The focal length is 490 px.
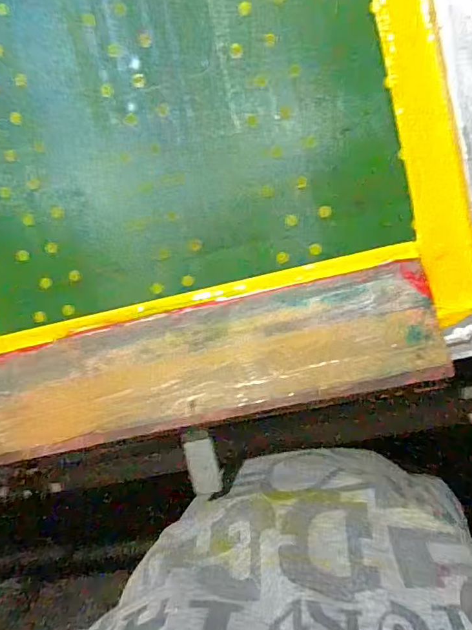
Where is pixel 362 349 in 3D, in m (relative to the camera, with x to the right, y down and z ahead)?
(0.096, 0.026, 0.367)

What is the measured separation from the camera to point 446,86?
0.378 metres

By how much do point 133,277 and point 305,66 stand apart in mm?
225

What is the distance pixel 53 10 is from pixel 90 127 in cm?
9.9

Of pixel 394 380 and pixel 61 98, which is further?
pixel 61 98

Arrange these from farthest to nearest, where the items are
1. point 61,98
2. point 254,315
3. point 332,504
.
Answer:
point 61,98
point 254,315
point 332,504

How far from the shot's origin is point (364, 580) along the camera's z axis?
0.926ft

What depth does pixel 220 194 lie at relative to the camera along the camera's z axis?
1.391 feet

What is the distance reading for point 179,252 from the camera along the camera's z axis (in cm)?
43.3

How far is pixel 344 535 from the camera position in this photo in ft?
1.065

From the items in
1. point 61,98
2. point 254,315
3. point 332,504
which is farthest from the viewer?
point 61,98

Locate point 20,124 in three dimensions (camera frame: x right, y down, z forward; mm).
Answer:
(-188, -165, 444)

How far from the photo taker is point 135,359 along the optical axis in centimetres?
40.1

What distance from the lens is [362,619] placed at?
25.3 cm

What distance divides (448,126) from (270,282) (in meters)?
0.179

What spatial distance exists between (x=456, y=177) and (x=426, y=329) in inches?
4.77

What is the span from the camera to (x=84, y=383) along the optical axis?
40.4 cm

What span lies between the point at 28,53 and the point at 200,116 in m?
0.162

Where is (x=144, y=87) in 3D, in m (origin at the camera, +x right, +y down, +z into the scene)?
(-0.076, -0.189, 0.426)

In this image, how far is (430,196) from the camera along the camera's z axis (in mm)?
394

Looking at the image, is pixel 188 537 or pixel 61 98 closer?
pixel 188 537

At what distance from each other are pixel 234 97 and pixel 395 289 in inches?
8.06
